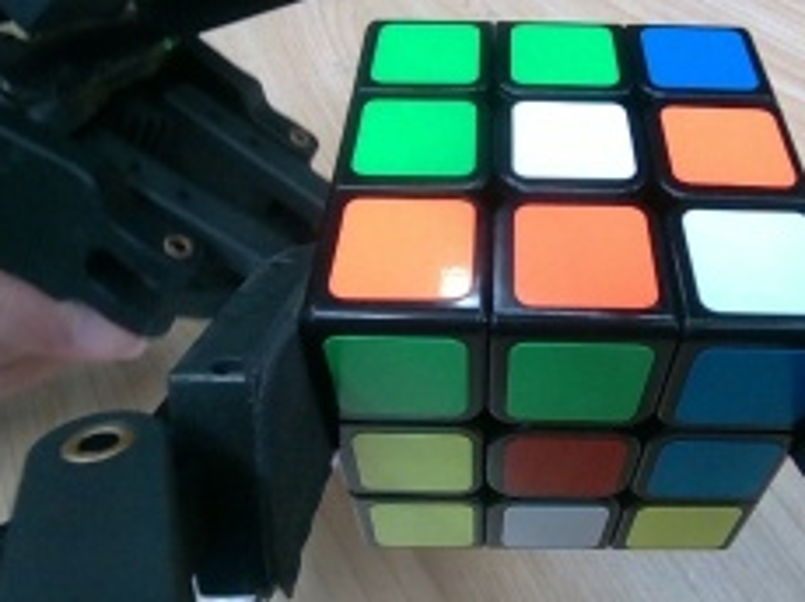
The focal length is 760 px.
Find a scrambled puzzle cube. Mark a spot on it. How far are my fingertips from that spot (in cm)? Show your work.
Where the fingertips would meet: pixel (541, 310), depth ≈ 11.2 cm
Scrambled puzzle cube: pixel (582, 320), depth ≈ 6.8 cm
Ahead = object depth - fingertip depth = 6.8 - 11.2 = -4.4 cm
Right of the fingertips ≈ 0.0 cm
Down from the fingertips ≈ -0.2 cm
Distance = sqrt(ahead^2 + right^2 + down^2) = sqrt((-4.4)^2 + 0.0^2 + (-0.2)^2) = 4.4 cm
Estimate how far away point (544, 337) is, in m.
0.069
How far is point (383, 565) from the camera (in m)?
0.198
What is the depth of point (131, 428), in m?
0.061
